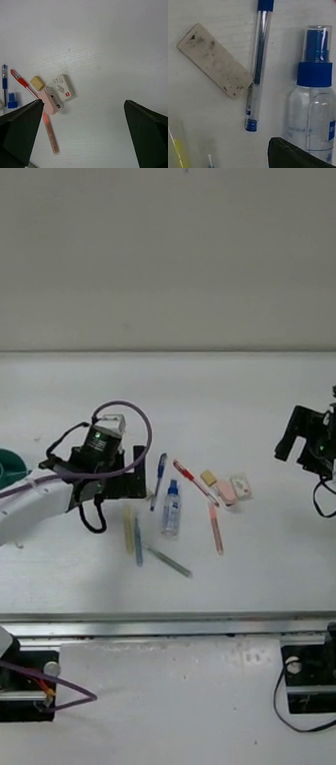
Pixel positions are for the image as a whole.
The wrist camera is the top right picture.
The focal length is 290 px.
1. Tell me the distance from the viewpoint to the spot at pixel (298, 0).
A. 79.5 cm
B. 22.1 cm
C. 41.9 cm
B
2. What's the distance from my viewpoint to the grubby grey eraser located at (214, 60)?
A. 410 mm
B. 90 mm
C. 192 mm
C
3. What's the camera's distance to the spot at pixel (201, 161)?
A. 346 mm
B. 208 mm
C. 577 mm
B
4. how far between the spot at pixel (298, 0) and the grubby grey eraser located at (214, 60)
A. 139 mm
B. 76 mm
B
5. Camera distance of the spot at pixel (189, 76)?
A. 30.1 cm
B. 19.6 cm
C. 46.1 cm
B
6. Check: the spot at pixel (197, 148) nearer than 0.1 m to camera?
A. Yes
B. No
B
